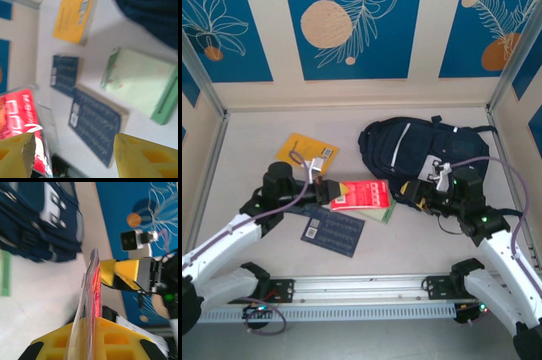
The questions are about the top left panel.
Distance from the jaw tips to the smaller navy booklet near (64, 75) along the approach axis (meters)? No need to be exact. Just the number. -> 0.40
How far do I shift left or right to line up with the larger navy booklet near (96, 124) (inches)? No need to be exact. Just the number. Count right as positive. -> +2
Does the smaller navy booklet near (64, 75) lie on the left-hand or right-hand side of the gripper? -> left
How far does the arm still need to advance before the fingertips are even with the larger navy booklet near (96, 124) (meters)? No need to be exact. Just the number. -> 0.21
